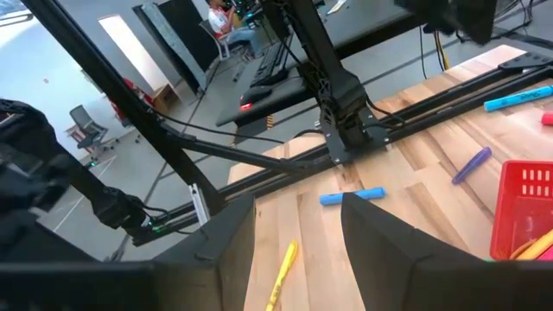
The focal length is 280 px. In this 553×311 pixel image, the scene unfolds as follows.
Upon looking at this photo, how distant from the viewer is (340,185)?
569mm

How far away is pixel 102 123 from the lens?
17.140 feet

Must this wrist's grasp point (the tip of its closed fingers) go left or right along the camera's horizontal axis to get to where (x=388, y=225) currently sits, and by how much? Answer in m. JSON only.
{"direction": "right", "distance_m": 0.021}

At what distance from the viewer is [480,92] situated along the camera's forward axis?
1.804 ft

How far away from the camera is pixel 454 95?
0.585 metres

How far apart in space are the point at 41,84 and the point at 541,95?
20.610 ft

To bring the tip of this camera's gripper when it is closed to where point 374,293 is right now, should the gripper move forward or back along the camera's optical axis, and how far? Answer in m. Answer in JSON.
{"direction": "back", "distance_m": 0.030}

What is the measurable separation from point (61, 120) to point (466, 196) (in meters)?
6.105

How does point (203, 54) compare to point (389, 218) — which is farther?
point (203, 54)

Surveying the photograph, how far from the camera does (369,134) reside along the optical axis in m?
0.603

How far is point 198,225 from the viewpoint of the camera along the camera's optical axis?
2.350 ft

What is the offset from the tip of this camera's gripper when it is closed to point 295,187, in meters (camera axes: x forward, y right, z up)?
(0.526, 0.037, -0.051)

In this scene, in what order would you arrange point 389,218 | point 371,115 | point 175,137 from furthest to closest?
point 371,115, point 175,137, point 389,218

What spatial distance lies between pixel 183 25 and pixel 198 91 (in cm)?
126.2

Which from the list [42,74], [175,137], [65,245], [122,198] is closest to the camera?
[175,137]

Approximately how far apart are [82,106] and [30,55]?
1044 millimetres

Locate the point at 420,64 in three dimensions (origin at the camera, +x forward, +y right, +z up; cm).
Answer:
(243.0, 128.2, 81.3)

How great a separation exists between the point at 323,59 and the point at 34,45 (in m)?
5.989

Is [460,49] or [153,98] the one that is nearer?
[460,49]

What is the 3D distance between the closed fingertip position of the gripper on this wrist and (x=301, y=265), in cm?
40.0

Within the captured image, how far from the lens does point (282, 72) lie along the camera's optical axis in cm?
100.0

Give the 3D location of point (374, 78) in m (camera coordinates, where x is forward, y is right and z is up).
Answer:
(2.651, 0.957, 0.752)

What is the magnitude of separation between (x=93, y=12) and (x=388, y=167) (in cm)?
622.2

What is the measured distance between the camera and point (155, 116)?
22.35 inches

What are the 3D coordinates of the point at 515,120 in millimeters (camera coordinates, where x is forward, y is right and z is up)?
(482, 421, 64)

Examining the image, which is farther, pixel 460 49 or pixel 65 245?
pixel 460 49

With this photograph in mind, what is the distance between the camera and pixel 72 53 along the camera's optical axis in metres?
0.483
